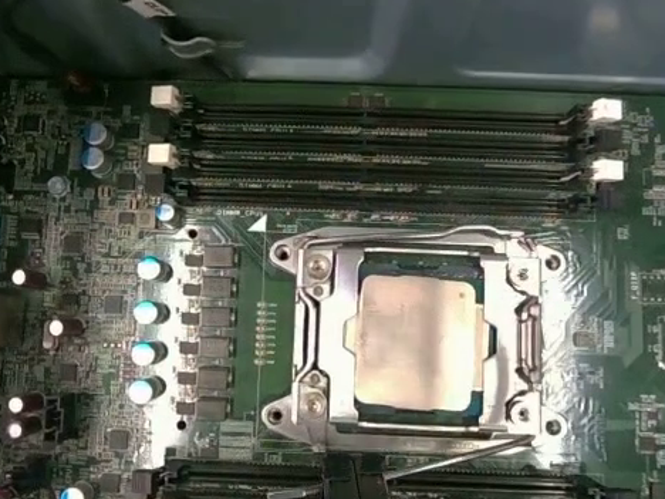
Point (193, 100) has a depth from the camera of 0.194 m.
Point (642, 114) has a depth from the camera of 0.206 m.
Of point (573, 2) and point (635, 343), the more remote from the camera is point (635, 343).
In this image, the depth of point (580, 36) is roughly 0.174 m.
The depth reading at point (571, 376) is 0.194 m.
